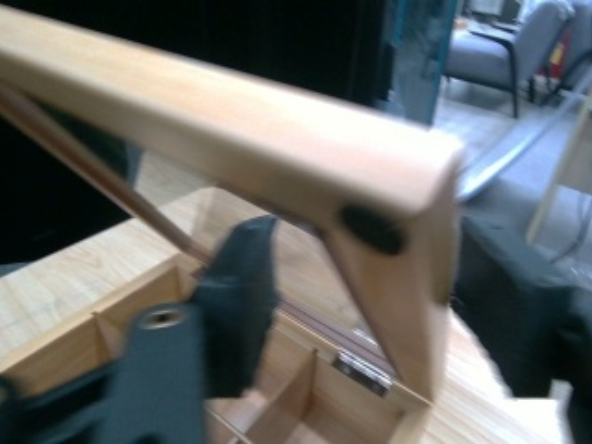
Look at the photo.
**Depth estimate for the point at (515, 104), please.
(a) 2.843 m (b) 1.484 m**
(a) 2.843 m

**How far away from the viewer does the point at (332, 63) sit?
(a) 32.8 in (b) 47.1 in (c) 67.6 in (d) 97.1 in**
(b) 47.1 in

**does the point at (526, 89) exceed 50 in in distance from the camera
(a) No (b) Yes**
(b) Yes

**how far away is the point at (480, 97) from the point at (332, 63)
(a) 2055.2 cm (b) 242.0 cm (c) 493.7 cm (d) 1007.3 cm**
(b) 242.0 cm

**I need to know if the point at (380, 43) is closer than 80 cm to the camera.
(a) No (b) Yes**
(a) No

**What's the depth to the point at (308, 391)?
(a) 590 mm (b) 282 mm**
(b) 282 mm

